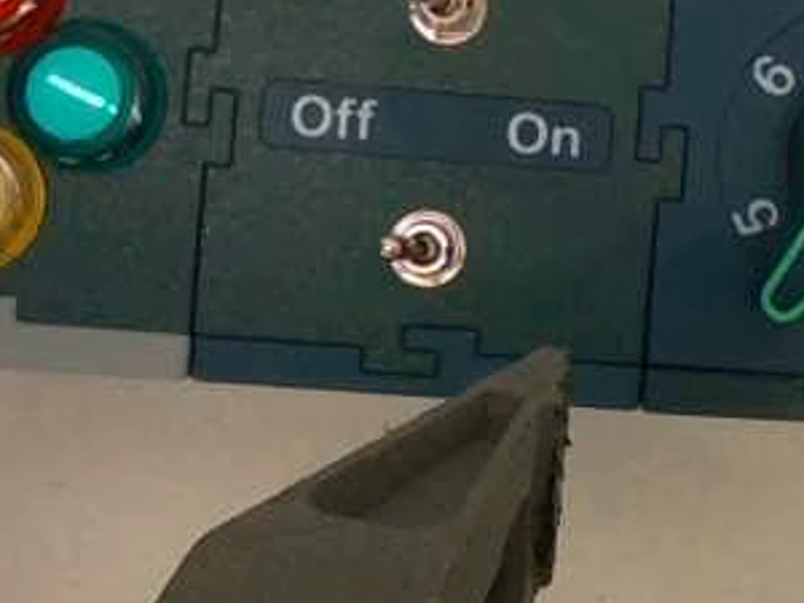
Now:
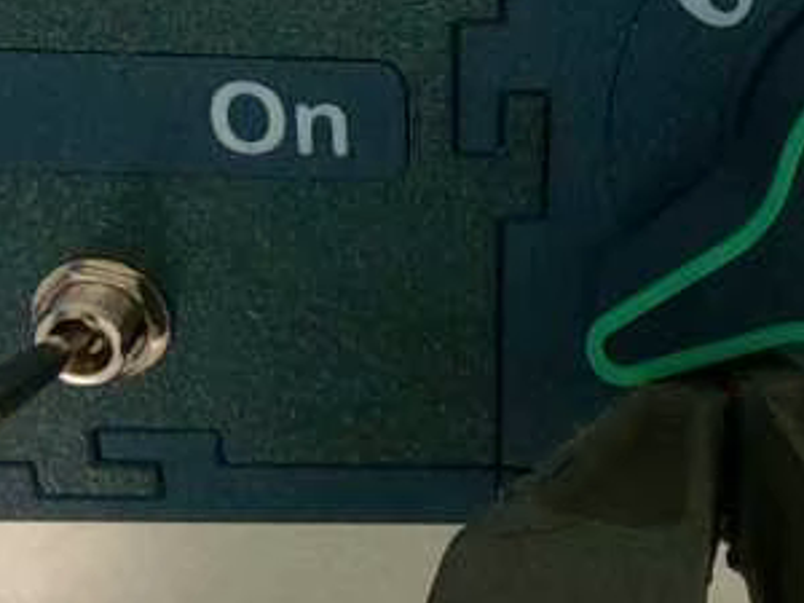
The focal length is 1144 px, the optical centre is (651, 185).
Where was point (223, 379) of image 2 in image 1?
[487, 294]
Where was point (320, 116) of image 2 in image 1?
[565, 134]
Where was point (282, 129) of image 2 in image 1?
[544, 140]
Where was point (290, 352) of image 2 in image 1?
[530, 277]
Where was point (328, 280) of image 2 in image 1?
[557, 231]
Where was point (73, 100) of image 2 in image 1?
[438, 119]
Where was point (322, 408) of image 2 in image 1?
[543, 316]
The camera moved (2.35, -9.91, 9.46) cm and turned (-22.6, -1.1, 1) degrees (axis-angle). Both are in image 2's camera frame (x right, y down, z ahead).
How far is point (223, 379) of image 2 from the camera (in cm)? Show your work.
In image 1: (487, 294)
Lens distortion: small
Without the rotation = (487, 294) rotated by (22.6, 1.1, -1) degrees = (501, -165)
Disparity in y = -165 - 379 = -544 px
Pixels from centre = -165 - 185 = -350 px
Depth = (focal length × move down - pixels from centre × move ahead) / disparity = (1144 × (-9.91) - (-350) × 9.46) / (-544) = (-11337.04 - (-3311)) / (-544) = -8026.04 / (-544) = 14.8 cm
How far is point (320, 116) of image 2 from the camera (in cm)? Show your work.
In image 1: (565, 134)
Lens distortion: small
Without the rotation = (565, 134) rotated by (22.6, 1.1, -1) degrees = (574, -350)
Disparity in y = -350 - 116 = -466 px
Pixels from centre = -350 - 185 = -535 px
Depth = (focal length × move down - pixels from centre × move ahead) / disparity = (1144 × (-9.91) - (-535) × 9.46) / (-466) = (-11337.04 - (-5061.1)) / (-466) = -6275.94 / (-466) = 13.5 cm
